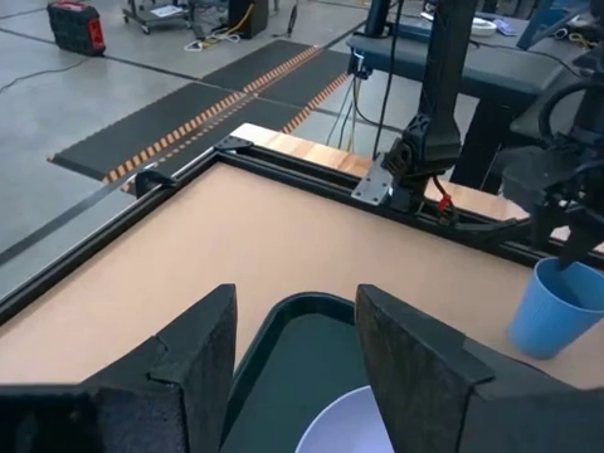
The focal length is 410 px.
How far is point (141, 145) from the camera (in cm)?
280.1
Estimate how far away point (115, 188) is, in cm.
242.3
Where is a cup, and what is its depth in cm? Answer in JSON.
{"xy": [563, 308], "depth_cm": 49.0}
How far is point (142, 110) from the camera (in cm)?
320.8
